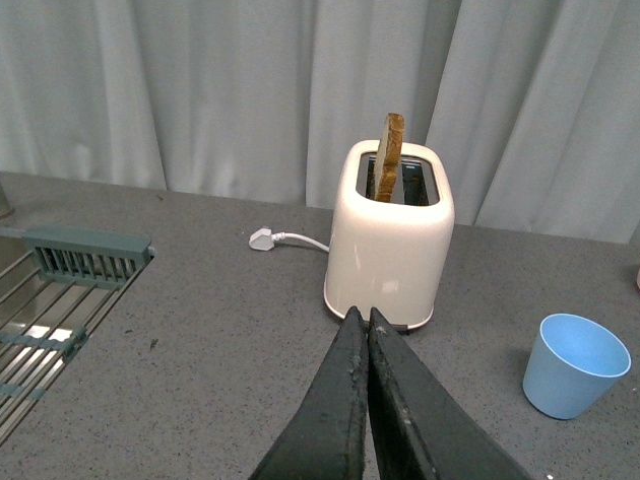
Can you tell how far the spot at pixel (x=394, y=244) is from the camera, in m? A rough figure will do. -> Around 0.42 m.
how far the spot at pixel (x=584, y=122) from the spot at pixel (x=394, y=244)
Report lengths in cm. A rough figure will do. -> Roughly 41 cm in a straight line.
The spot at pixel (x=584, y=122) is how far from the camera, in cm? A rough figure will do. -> I'd say 60 cm.
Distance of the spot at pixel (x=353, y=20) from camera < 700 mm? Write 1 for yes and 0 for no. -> 1
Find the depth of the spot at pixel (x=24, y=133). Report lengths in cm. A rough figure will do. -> The depth is 76 cm.
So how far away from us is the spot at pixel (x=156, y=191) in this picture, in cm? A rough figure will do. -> I'd say 78 cm.
